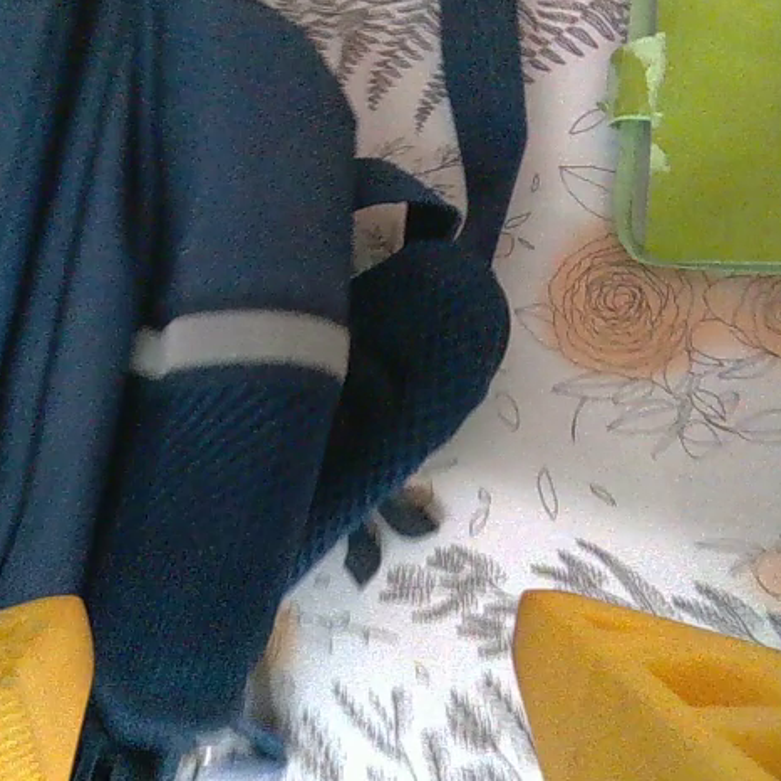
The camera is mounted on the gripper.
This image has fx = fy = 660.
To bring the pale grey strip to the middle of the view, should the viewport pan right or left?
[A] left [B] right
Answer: A
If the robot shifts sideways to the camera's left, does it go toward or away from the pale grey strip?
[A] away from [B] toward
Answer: B
